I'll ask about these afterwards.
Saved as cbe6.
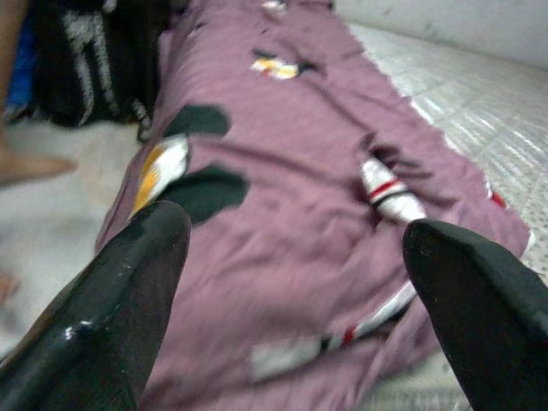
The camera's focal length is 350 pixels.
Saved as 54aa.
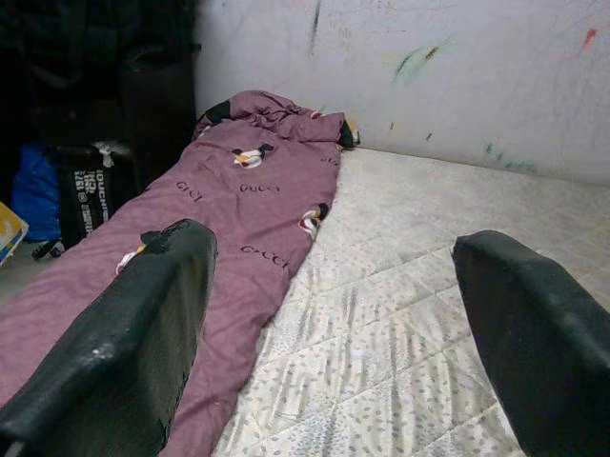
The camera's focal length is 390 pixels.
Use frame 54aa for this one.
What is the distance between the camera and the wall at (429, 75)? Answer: The wall at (429, 75) has a depth from the camera of 45.2 inches.
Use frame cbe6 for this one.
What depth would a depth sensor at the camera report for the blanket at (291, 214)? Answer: The distance from the camera to the blanket at (291, 214) is 11.4 inches.
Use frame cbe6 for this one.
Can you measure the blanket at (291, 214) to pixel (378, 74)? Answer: The actual distance between the blanket at (291, 214) and pixel (378, 74) is close to 21.9 inches.
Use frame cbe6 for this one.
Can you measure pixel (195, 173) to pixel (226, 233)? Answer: A straight line from pixel (195, 173) to pixel (226, 233) would be 4.2 inches long.
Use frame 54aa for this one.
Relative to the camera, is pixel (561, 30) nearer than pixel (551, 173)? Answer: Yes.
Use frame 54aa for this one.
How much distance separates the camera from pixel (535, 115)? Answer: Pixel (535, 115) has a depth from the camera of 44.6 inches.
